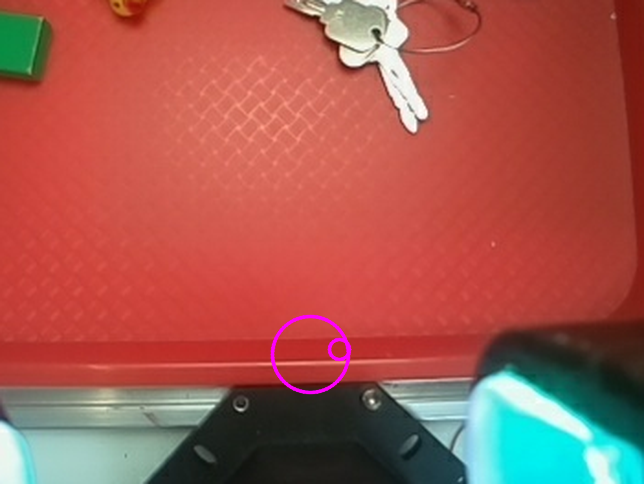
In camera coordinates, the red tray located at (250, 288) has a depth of 11.4in.
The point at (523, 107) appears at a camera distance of 12.2in.
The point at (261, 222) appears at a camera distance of 11.4in.
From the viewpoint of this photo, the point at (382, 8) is 11.6in away.
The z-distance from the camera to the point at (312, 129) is 11.6in.
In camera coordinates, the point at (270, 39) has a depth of 11.6in.
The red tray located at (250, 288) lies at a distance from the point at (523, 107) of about 6.4in.
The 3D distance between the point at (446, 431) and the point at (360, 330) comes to 2.5in.
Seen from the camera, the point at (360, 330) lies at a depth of 11.6in.
